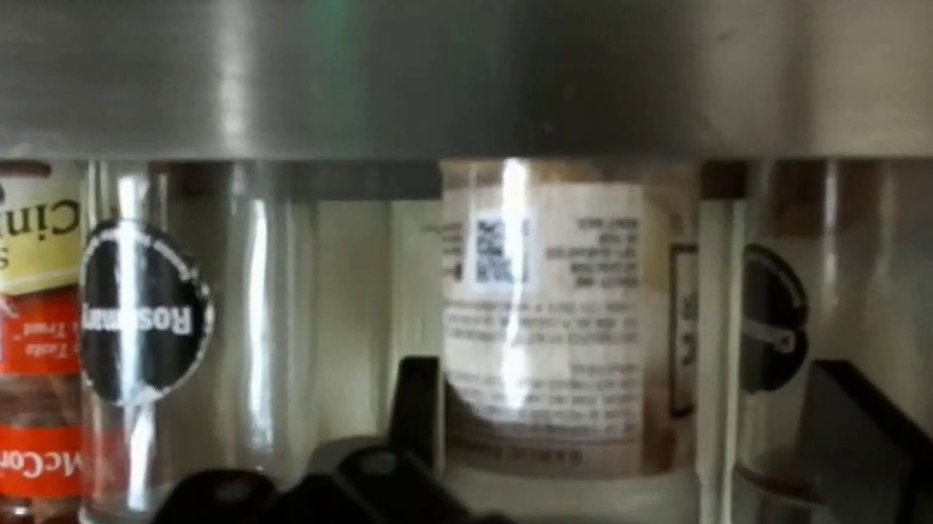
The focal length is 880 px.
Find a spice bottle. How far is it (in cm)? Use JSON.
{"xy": [568, 328], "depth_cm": 13.4}
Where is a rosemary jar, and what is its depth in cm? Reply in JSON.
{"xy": [195, 352], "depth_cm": 14.8}
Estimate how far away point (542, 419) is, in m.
0.14
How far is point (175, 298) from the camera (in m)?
0.15
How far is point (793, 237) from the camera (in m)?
0.17
